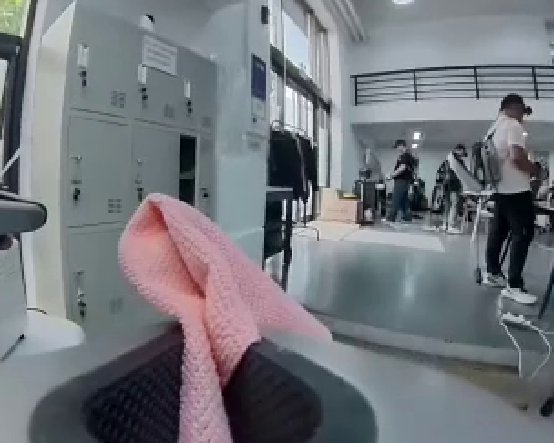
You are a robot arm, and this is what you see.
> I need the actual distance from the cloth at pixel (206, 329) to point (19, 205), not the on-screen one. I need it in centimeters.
23.1 centimeters
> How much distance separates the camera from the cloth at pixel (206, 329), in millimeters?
99 millimeters
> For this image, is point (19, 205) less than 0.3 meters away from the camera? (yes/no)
yes
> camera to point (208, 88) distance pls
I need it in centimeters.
136.7 centimeters
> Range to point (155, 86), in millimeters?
1050 millimeters
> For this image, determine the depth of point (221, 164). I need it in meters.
1.501 meters
